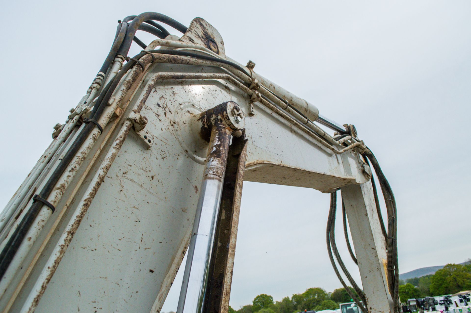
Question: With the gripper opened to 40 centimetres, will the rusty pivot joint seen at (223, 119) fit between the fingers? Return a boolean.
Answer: true

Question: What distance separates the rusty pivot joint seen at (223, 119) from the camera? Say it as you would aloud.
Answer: one hundred twenty-nine centimetres

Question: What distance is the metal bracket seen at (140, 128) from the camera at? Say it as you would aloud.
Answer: one hundred thirteen centimetres

